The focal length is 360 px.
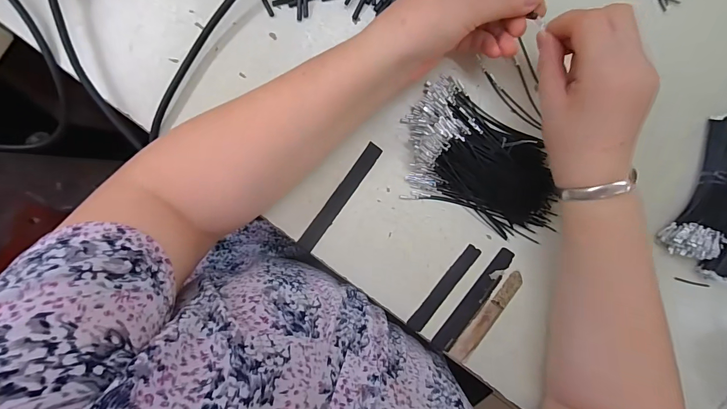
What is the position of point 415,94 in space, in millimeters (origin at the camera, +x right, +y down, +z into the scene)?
(48, -101, 328)

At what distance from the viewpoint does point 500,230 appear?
33.8 centimetres

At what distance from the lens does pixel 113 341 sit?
0.18 metres

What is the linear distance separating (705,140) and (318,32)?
375mm

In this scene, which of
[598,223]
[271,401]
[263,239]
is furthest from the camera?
[263,239]

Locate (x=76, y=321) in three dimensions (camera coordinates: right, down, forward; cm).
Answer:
(-14.3, 5.8, 17.8)

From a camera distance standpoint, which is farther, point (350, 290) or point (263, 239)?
point (263, 239)

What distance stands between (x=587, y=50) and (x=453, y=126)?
0.350 ft

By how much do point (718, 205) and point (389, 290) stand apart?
1.020 feet

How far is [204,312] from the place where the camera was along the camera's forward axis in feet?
0.80

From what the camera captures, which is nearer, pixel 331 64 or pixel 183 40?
pixel 331 64

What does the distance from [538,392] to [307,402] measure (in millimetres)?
245

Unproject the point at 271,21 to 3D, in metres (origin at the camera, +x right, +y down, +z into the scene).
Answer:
(-0.083, -0.164, 0.321)

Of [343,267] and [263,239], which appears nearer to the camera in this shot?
[343,267]

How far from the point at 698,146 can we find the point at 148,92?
510 mm

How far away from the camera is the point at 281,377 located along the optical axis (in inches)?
8.85

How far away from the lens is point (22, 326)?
16.6 centimetres

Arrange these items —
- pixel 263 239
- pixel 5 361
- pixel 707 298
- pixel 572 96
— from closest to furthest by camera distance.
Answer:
1. pixel 5 361
2. pixel 572 96
3. pixel 707 298
4. pixel 263 239

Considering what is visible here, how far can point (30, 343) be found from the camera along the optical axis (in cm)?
16.2

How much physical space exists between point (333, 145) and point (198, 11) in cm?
17.5

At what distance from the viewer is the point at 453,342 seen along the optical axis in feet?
1.13

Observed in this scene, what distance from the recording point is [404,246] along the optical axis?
33.9 centimetres

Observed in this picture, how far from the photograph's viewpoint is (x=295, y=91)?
257 mm
